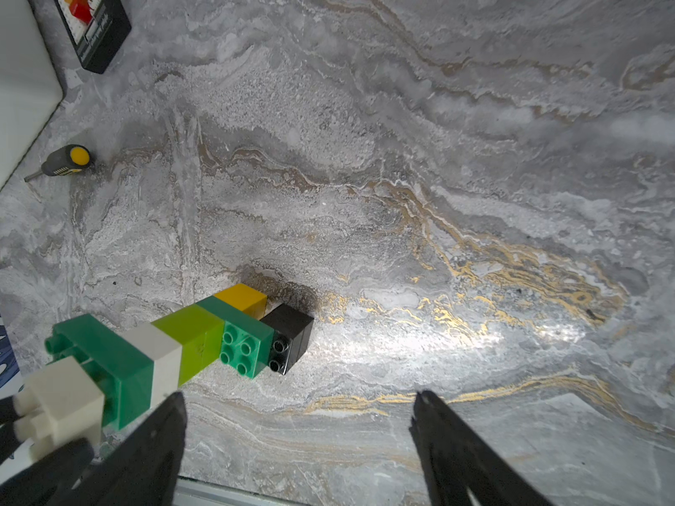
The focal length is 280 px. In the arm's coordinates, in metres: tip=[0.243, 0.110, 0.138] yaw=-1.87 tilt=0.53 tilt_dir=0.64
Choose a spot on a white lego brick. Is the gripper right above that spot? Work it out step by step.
White lego brick: at (59, 401)
Going straight down, the gripper lands at: (381, 294)
Error right in the picture ≈ -0.126 m
Error up in the picture ≈ -0.027 m
Picture right, in the arm's axes = (cos(yaw), sin(yaw)) = (cos(-1.87), sin(-1.87)) = (-0.295, -0.956)
Picture up, in the arm's axes = (-sin(yaw), cos(yaw)) = (0.956, -0.295)
Move = error right × picture right + error up × picture up = -0.126 × (-0.295, -0.956) + (-0.027) × (0.956, -0.295) = (0.011, 0.128) m
Goal = tip + move = (0.243, 0.110) + (0.011, 0.128) = (0.254, 0.238) m
Length of the move = √(0.011² + 0.128²) = 0.128 m
Lined up (within 0.02 m)? 0.128 ≥ 0.02, so no
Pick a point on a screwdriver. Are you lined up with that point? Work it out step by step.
Screwdriver: at (67, 160)
Going straight down, the gripper lands at: (381, 294)
Error right in the picture ≈ -0.343 m
Error up in the picture ≈ 0.102 m
Picture right, in the arm's axes = (cos(yaw), sin(yaw)) = (cos(-1.87), sin(-1.87)) = (-0.295, -0.956)
Picture up, in the arm's axes = (-sin(yaw), cos(yaw)) = (0.956, -0.295)
Move = error right × picture right + error up × picture up = -0.343 × (-0.295, -0.956) + 0.102 × (0.956, -0.295) = (0.199, 0.298) m
Goal = tip + move = (0.243, 0.110) + (0.199, 0.298) = (0.442, 0.408) m
Length of the move = √(0.199² + 0.298²) = 0.358 m
Lined up (within 0.02 m)? 0.358 ≥ 0.02, so no
